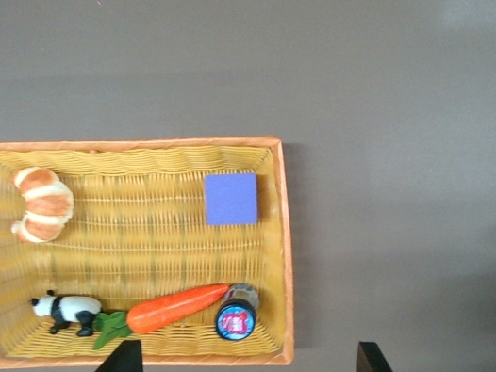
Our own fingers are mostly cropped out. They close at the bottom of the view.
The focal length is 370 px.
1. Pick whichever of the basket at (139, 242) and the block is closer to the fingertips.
The block.
